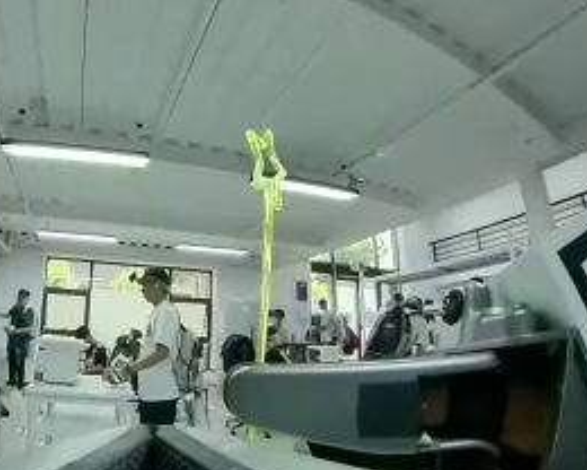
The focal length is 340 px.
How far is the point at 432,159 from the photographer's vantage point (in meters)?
4.139

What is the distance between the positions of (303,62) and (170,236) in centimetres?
337.6

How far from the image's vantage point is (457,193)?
516.1 centimetres

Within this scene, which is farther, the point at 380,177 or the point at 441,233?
the point at 441,233

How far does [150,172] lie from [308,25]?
8.072 feet

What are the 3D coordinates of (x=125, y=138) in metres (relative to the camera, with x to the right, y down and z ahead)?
(-1.564, -0.982, 3.002)

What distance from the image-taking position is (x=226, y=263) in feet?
18.041

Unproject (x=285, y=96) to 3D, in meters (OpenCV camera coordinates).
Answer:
(-0.020, -1.153, 2.873)

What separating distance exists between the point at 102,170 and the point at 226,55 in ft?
7.237

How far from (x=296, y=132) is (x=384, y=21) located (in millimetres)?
1564

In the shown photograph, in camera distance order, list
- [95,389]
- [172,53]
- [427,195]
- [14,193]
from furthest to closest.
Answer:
[427,195] → [14,193] → [172,53] → [95,389]

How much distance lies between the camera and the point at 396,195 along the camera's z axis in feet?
16.326

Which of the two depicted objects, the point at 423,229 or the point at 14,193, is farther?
the point at 423,229

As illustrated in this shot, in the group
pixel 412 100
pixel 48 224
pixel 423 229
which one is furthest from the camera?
pixel 423 229

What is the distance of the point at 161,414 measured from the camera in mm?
1912

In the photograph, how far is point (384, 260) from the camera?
7184 mm

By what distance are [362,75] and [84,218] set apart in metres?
3.999

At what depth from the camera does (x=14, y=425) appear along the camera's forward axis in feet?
8.244

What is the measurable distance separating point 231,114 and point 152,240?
2.773m

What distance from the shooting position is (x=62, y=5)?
1.542 m

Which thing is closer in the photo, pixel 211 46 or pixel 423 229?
pixel 211 46

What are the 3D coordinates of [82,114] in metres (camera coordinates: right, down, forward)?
(-1.761, -1.133, 2.538)

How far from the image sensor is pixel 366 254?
6939mm
